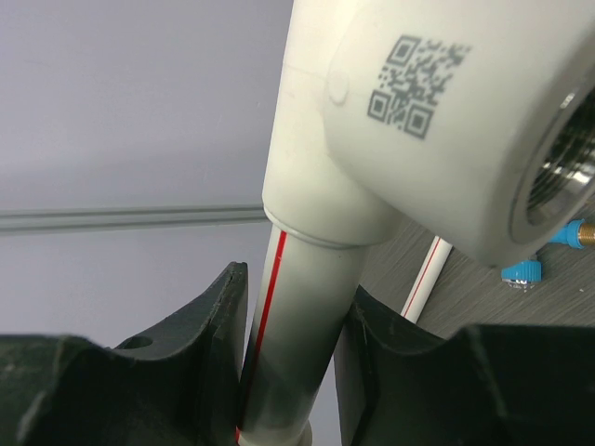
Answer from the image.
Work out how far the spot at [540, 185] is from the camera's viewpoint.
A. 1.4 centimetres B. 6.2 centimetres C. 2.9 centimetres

B.

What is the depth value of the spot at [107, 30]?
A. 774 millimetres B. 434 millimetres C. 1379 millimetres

B.

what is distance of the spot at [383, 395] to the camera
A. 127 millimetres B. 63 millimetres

B.

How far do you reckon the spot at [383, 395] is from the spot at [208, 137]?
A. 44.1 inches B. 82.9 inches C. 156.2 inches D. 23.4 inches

D.

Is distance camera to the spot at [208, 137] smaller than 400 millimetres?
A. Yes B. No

B.

